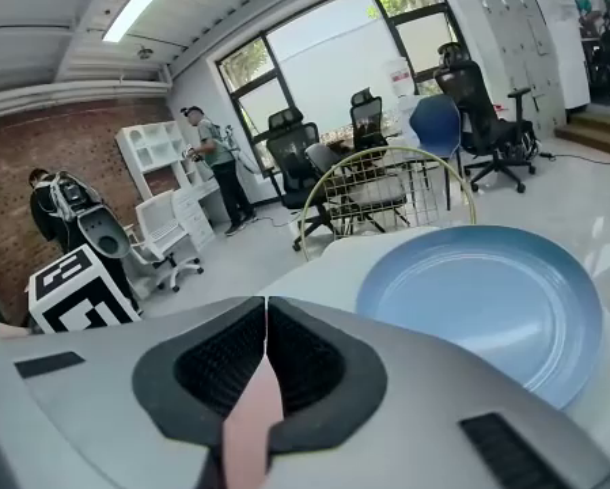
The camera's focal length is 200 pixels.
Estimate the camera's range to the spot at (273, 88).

241.0 centimeters

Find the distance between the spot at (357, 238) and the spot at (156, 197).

167.9 centimeters

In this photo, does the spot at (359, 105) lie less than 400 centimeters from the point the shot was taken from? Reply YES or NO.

YES

